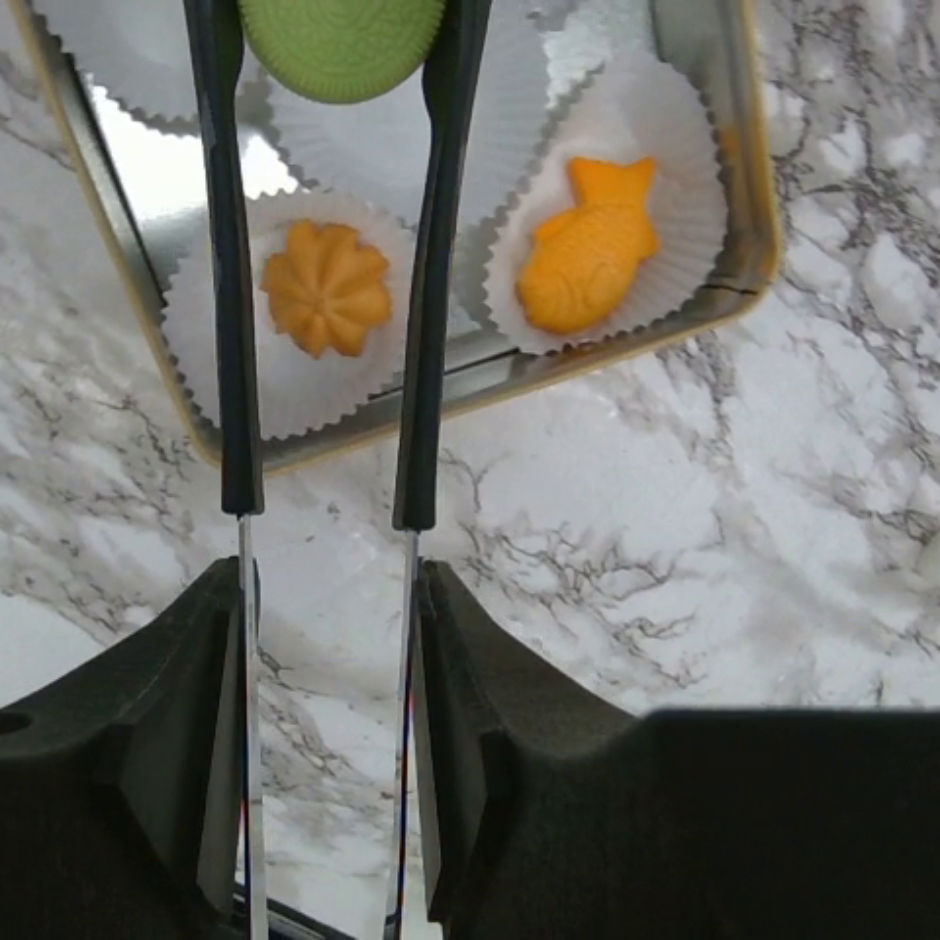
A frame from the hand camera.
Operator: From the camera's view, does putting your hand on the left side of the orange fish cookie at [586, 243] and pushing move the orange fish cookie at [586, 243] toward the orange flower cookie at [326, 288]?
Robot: no
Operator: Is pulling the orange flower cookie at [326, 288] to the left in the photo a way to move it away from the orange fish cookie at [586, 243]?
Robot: yes
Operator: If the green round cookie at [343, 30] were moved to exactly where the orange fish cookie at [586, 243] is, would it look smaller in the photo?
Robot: yes
